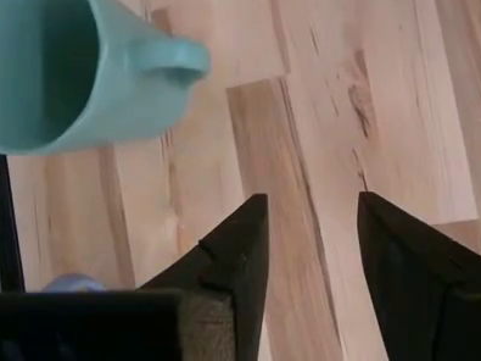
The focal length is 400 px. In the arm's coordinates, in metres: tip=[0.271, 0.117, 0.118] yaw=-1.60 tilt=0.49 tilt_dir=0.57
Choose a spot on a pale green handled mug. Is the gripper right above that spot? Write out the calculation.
Pale green handled mug: pixel (70, 78)
Where the gripper would land: (360, 183)
Offset right in the image ≈ -0.172 m
Offset up in the image ≈ 0.063 m
Image right, in the arm's axes = (cos(yaw), sin(yaw)) = (cos(-1.60), sin(-1.60)) = (-0.029, -1.000)
Image up, in the arm's axes = (-sin(yaw), cos(yaw)) = (1.000, -0.029)
Move = offset right × image right + offset up × image up = -0.172 × (-0.029, -1.000) + 0.063 × (1.000, -0.029) = (0.068, 0.170) m
New position = tip + move = (0.271, 0.117) + (0.068, 0.170) = (0.339, 0.287) m
Distance to move = √(0.068² + 0.170²) = 0.183 m
Lined up (within 0.02 m)? 0.183 ≥ 0.02, so no
